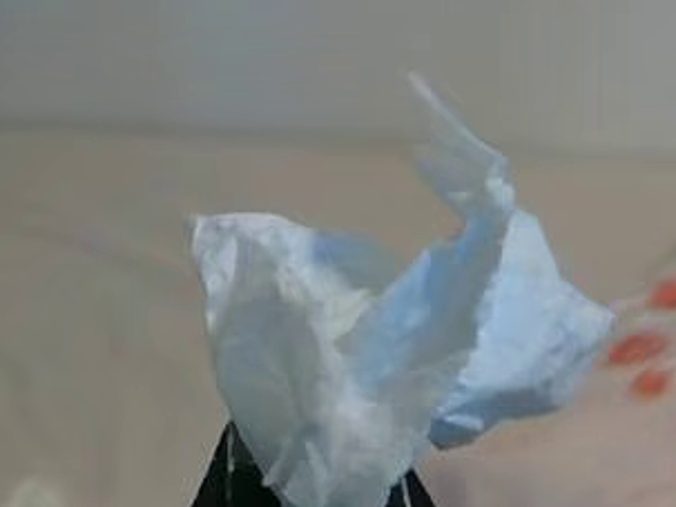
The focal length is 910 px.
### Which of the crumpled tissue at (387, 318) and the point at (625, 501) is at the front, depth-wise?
crumpled tissue at (387, 318)

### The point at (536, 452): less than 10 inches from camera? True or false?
false

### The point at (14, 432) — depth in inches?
26.3

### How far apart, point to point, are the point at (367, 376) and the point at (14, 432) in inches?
25.5

